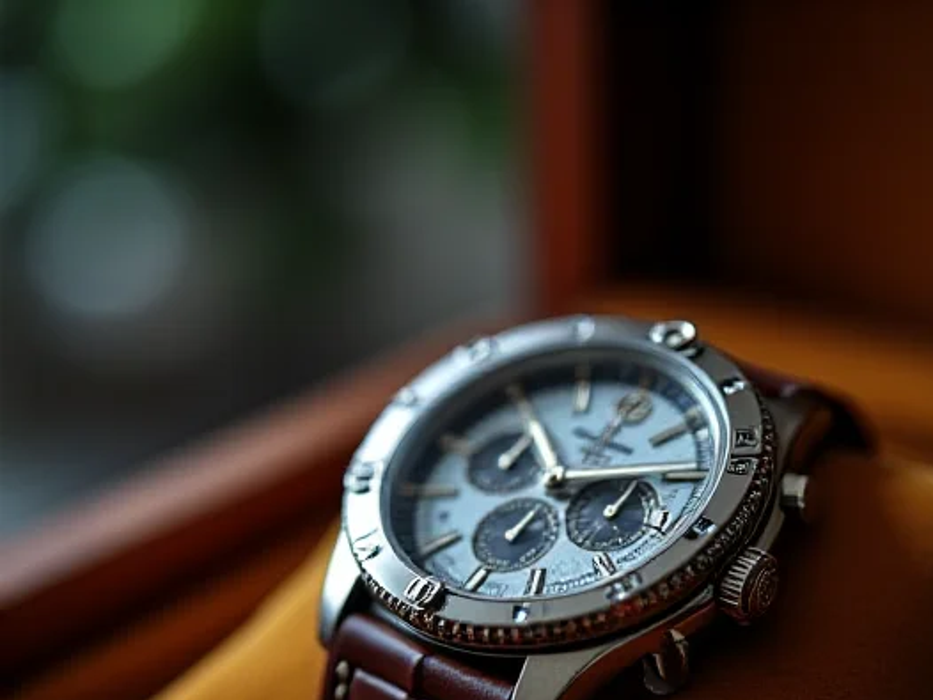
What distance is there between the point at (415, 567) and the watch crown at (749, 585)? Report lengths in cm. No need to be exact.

3 centimetres.

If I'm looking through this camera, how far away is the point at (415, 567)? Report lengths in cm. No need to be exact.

23 centimetres.

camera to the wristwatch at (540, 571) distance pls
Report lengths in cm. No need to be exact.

23 centimetres.

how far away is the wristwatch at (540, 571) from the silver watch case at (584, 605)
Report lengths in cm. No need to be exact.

1 centimetre.

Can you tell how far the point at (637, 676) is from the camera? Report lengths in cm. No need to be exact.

22 centimetres.

